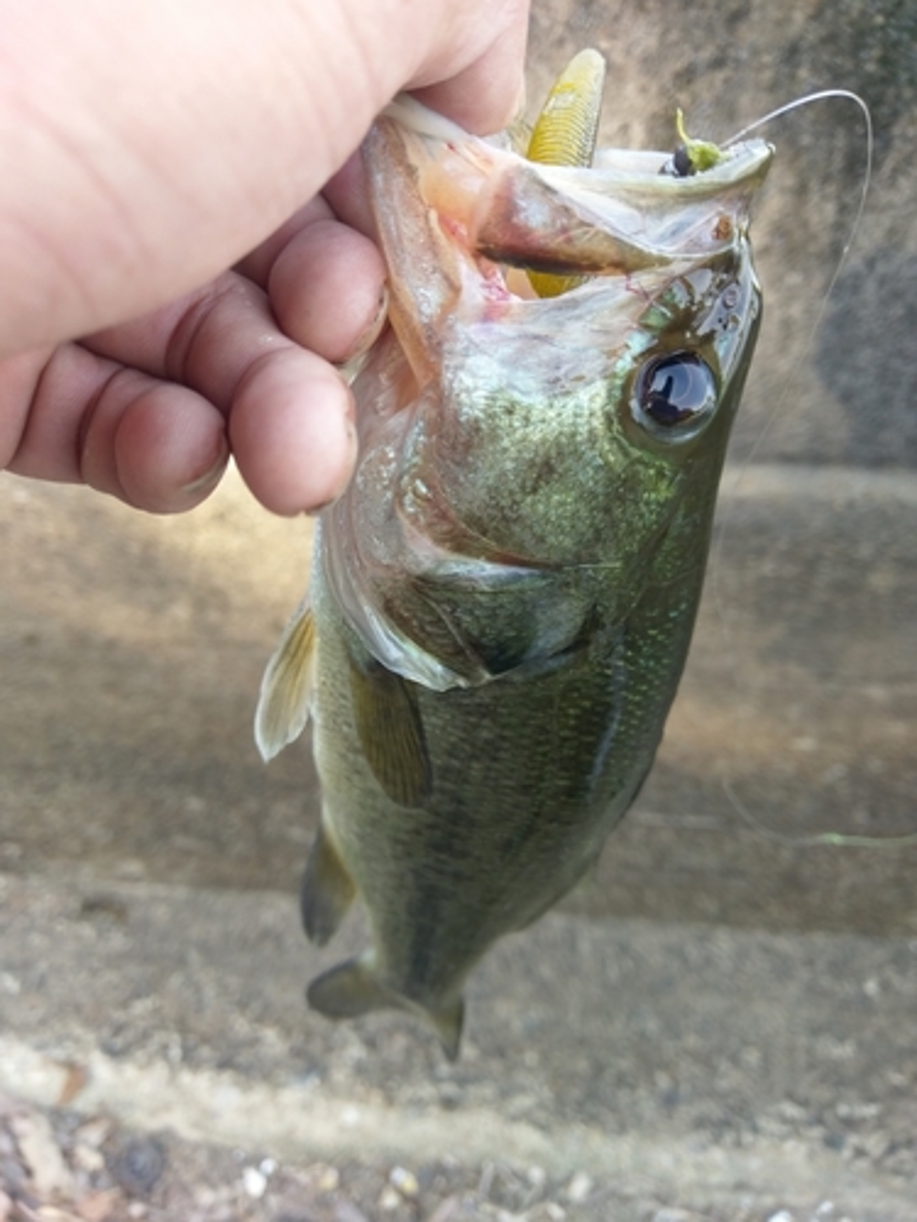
**Give your best guess for how wide the fish near (507, 536) is. No need to be exact. Tell me briefly.**
I'd say 8cm.

